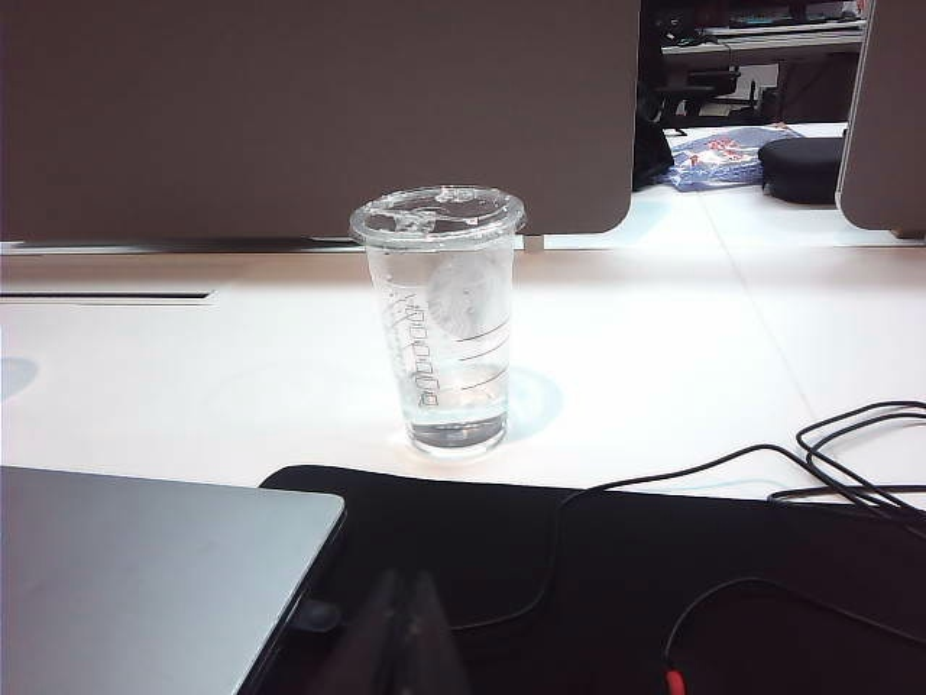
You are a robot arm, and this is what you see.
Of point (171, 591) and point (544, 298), point (171, 591) is higher.
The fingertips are 6.8 inches off the table.
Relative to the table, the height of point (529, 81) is 7.0 inches.
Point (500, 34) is 8.7 inches above the table.
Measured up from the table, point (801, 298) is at 0.0 inches.
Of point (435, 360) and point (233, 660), point (435, 360) is higher.
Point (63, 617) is 1.2 inches above the table.
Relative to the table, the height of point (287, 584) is 1.2 inches.
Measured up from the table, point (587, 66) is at 7.4 inches.
